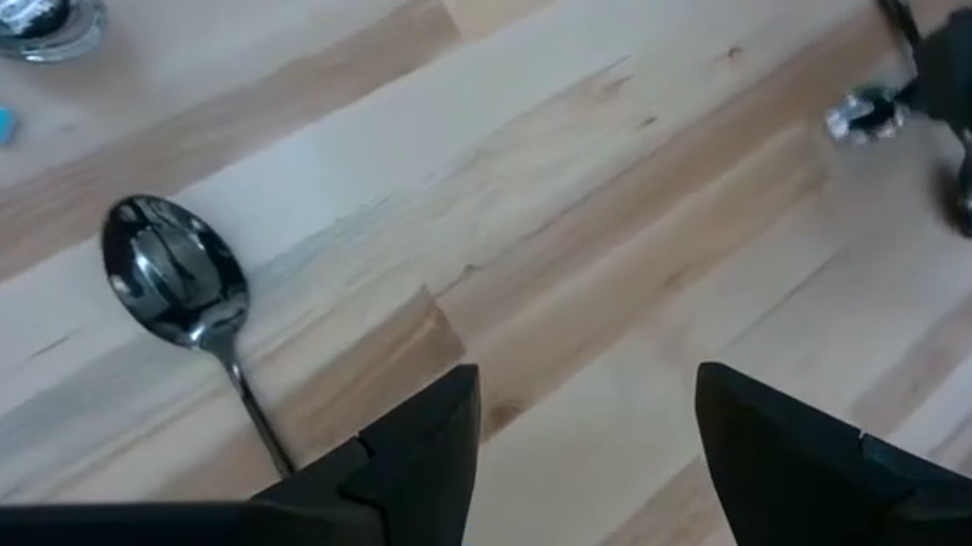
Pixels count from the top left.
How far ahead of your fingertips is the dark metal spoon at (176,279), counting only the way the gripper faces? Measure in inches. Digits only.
4.5
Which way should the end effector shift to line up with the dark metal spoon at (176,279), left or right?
left
